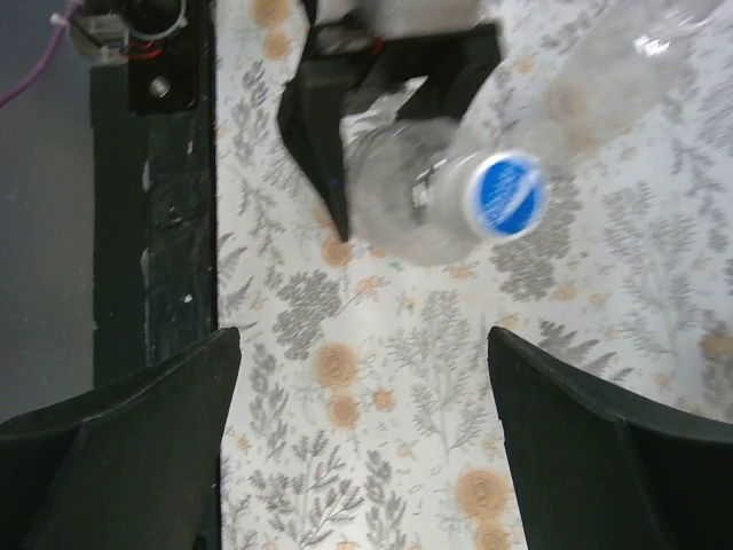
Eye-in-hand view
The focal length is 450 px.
Operator: Would a move to the left bring the gripper in line with the blue cap at (507, 194)?
Robot: no
Operator: After a 5 cm push forward along its pointing axis, is the end effector still shy of the blue cap at (507, 194)?
Robot: no
